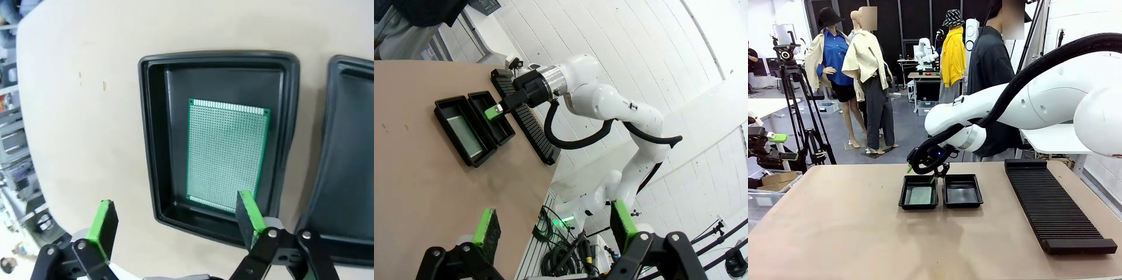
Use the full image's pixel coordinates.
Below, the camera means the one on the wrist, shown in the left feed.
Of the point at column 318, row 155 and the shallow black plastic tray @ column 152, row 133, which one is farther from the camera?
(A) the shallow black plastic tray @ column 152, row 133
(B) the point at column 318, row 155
(A)
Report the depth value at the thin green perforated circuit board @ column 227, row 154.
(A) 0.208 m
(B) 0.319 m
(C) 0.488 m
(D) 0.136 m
(A)
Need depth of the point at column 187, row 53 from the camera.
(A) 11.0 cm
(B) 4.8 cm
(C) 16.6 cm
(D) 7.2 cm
(C)
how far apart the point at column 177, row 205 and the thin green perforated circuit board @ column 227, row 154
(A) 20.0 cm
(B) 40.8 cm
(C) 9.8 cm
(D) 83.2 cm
(C)
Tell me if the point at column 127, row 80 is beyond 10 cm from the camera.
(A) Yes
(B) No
(A)
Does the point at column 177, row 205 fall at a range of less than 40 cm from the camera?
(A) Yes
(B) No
(A)
